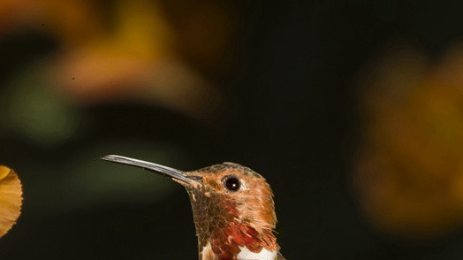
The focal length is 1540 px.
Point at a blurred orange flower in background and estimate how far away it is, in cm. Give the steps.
Position in the image: (436, 142)
Edge pixels: (413, 236), (459, 47)
Size in the image = √((459 - 413)² + (236 - 47)²) = 195 px
Physical size ≈ 4.2 cm
Depth = focal length · physical size / size in the image = 1540 · 4.2 / 195 = 33.2 cm
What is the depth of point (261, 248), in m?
0.27
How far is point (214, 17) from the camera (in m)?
0.31
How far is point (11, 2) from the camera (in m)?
0.42
